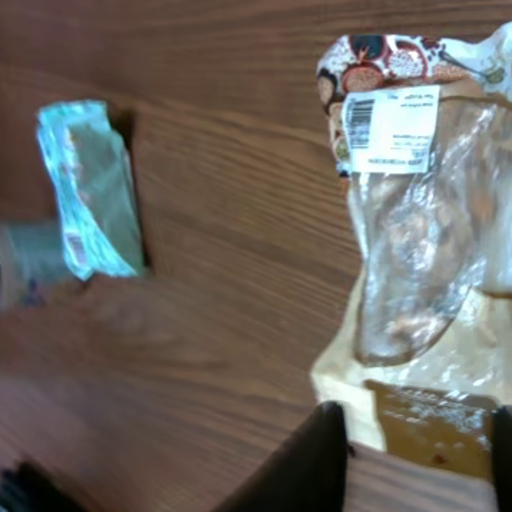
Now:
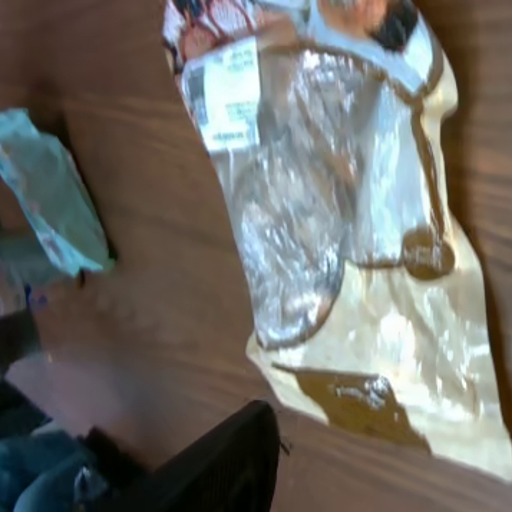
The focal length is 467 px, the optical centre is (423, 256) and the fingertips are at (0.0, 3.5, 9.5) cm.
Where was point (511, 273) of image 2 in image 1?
out of view
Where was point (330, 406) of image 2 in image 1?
[399, 430]
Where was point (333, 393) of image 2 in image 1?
[414, 415]
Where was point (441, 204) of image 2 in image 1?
out of view
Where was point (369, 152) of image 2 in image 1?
[508, 197]
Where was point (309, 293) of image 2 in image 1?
[427, 314]
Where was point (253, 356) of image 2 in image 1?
[323, 375]
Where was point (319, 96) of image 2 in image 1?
[493, 143]
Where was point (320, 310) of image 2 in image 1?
[434, 331]
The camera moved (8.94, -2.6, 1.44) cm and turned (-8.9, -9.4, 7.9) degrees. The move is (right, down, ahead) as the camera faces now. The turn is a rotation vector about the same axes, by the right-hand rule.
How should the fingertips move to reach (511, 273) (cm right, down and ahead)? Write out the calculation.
In image 1: out of view, so can't triangulate
Depth by eye ≈ 17.7 cm
Right of the camera = (x − centre x) × depth / focal length = (511 − 423) × 17.7 / 467 = 3.3 cm
Down from the camera = (y − centre y) × depth / focal length = (273 − 256) × 17.7 / 467 = 0.6 cm
From the fingertips = (right, down, depth) − fingertips = (3.3, 0.6, 17.7) − (0.0, 3.5, 9.5) = (3.3, -2.9, 8.2) cm
Is that point where the fingertips would close? no
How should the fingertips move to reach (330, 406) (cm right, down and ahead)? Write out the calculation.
In image 1: (399, 430)
Lens distortion: small
With the camera's turn undone = (399, 430) rotated by (8.9, 9.4, -7.9) degrees = (494, 349)
Parallax in x = 494 − 330 = 164 px
Pixels from centre = 494 − 423 = 71 px
Depth = (focal length × move right − pixels from centre × move ahead) / parallax = (467 × 8.94 − 71 × 1.44) / 164 = (4174.98 − 102.24) / 164 = 4072.74 / 164 = 24.8 cm
Right of the camera = (x − centre x) × depth / focal length = (330 − 423) × 24.8 / 467 = -4.9 cm
Down from the camera = (y − centre y) × depth / focal length = (406 − 256) × 24.8 / 467 = 8.0 cm
From the fingertips = (right, down, depth) − fingertips = (-4.9, 8.0, 24.8) − (0.0, 3.5, 9.5) = (-4.9, 4.5, 15.3) cm
Is that point where the fingertips would close? no
